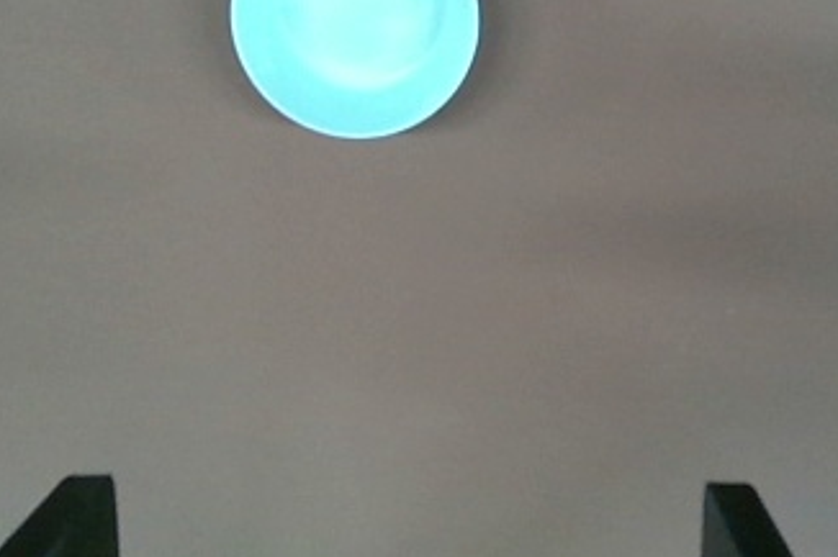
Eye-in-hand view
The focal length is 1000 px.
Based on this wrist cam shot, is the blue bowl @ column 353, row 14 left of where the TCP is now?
yep
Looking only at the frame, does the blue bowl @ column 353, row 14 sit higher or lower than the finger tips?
higher
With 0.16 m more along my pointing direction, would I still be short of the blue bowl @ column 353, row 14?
yep
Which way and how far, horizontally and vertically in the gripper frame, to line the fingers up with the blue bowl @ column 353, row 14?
left: 0.054 m, up: 0.085 m
